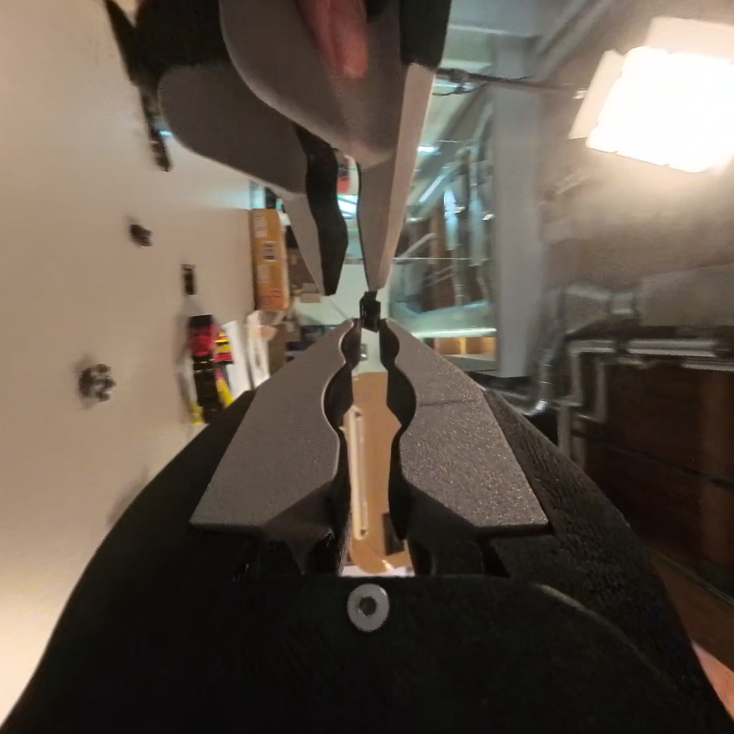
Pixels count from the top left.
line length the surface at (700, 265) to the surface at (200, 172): 9.1 feet
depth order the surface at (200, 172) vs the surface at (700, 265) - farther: the surface at (700, 265)
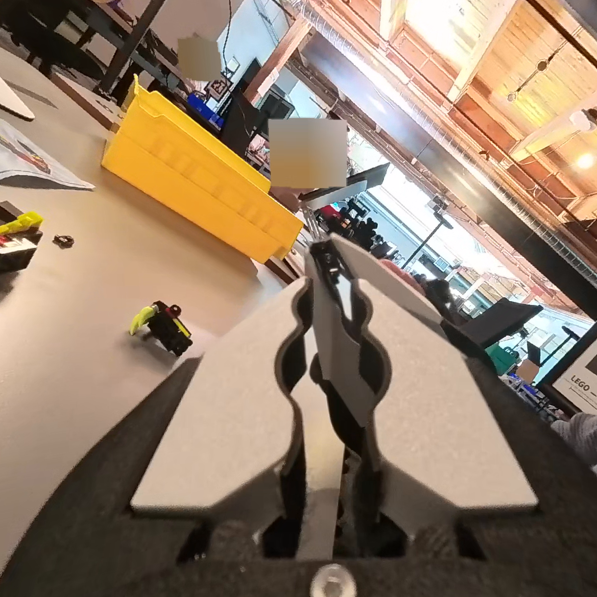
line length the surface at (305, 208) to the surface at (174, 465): 4.3 feet
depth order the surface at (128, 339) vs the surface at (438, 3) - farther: the surface at (438, 3)
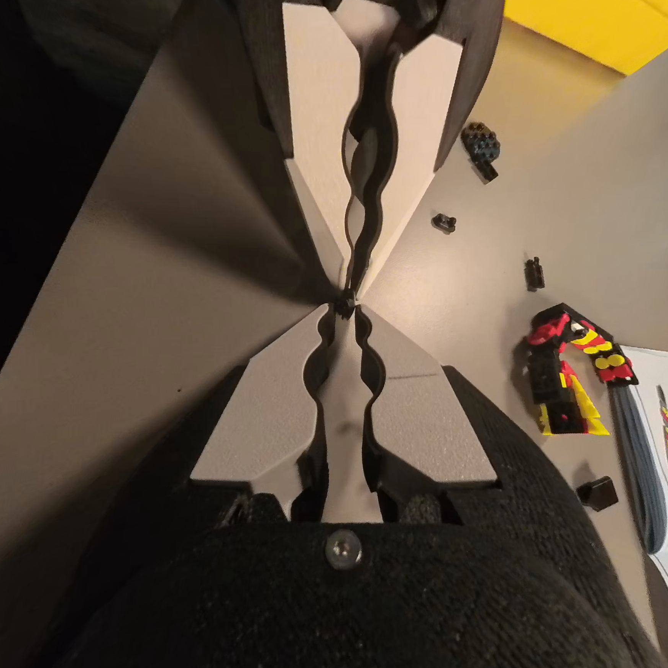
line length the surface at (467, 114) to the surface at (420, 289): 0.3 feet
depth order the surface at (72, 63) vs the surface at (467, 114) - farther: the surface at (72, 63)
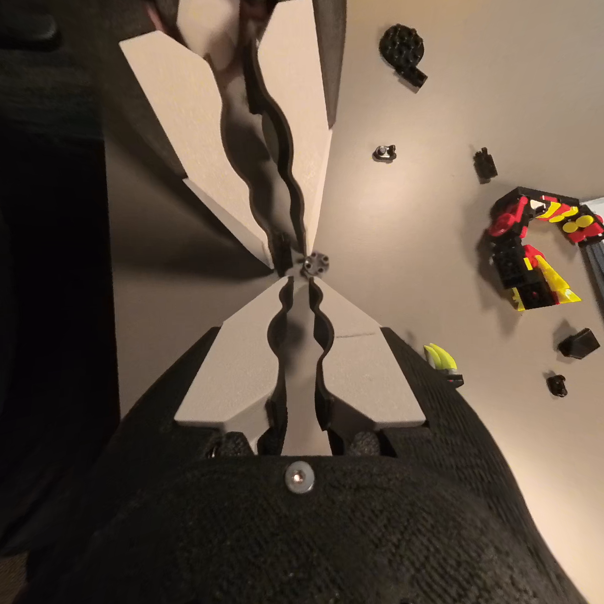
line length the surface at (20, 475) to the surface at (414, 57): 1.3 feet
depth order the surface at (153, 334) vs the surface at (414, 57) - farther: the surface at (414, 57)
